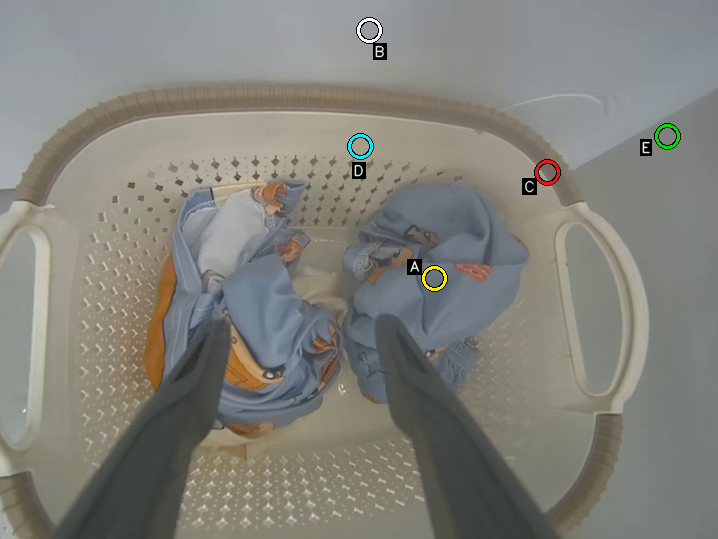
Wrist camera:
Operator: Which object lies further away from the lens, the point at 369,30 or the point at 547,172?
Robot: the point at 547,172
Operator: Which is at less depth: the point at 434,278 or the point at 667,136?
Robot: the point at 434,278
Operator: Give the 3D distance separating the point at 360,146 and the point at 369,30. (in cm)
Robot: 7.1 cm
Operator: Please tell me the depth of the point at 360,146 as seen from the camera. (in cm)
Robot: 21.8 cm
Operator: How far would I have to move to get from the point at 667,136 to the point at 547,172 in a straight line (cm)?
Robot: 31.7 cm
